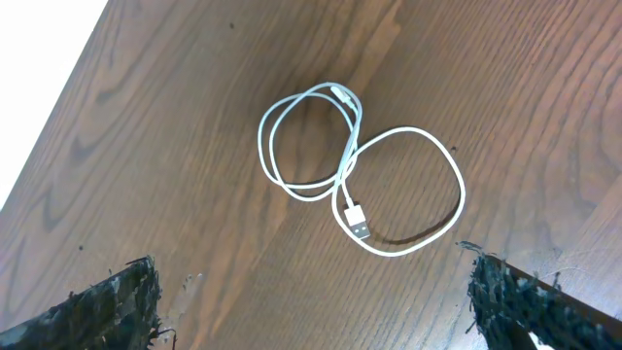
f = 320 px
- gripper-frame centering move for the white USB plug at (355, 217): 3.7 cm right; 6.8 cm down
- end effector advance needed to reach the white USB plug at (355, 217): 14.8 cm
